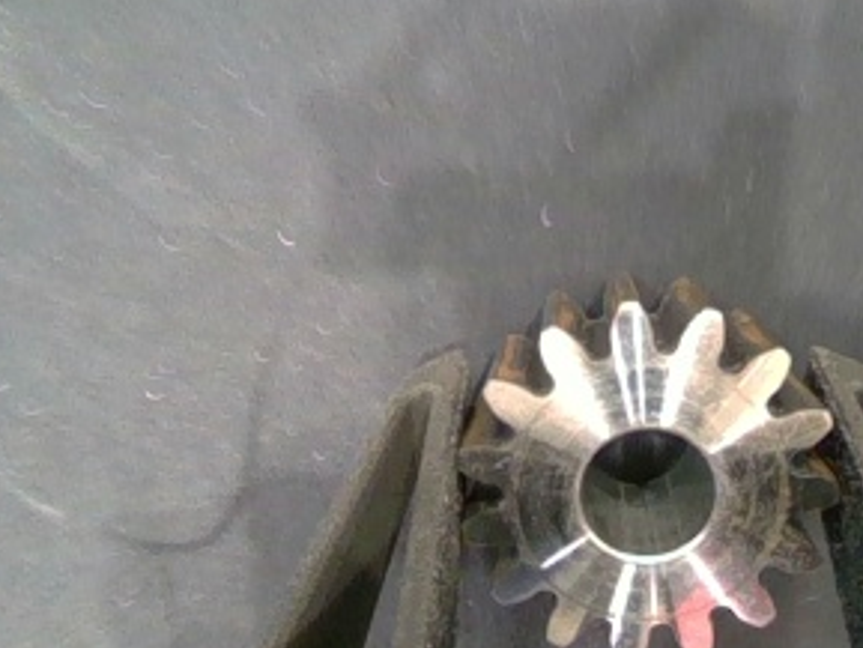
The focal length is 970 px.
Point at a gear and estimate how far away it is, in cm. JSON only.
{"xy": [646, 467], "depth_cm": 11.3}
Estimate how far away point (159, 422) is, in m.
0.133
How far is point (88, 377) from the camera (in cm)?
13.1
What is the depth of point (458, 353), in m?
0.123
